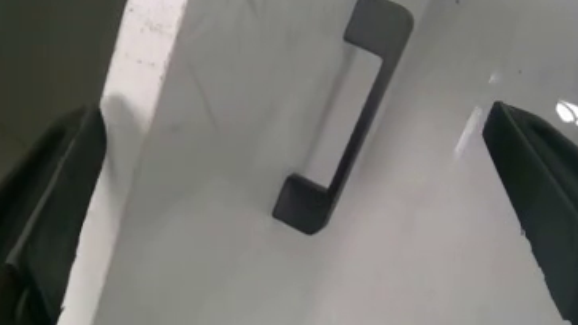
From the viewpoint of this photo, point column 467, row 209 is 627 millimetres away.
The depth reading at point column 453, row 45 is 614 millimetres.
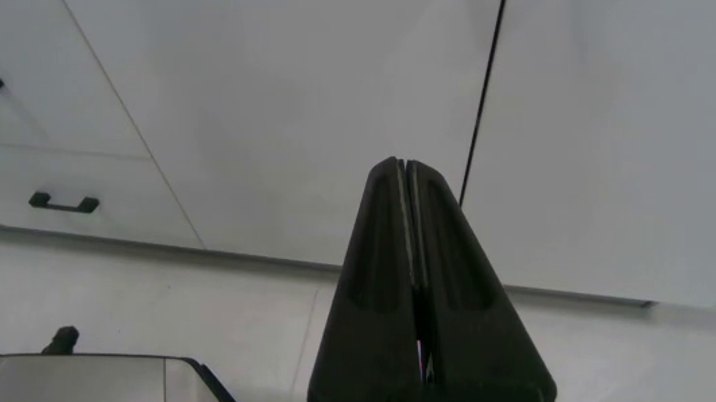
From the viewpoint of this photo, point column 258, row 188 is 576 millimetres away.
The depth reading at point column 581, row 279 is 652 millimetres.
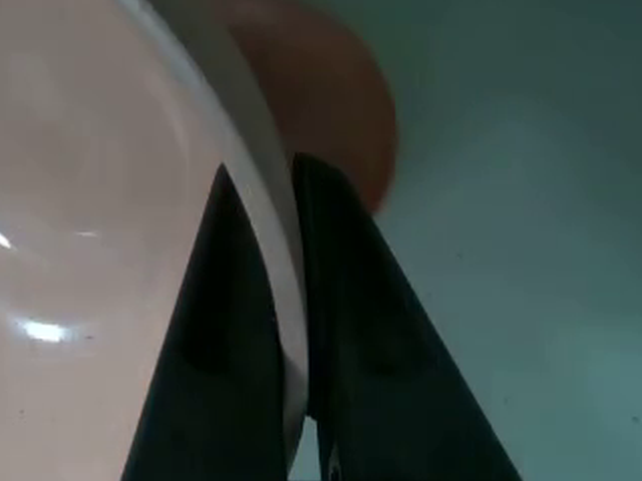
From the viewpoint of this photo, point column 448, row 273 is 242 millimetres away.
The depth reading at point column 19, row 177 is 155 millimetres.
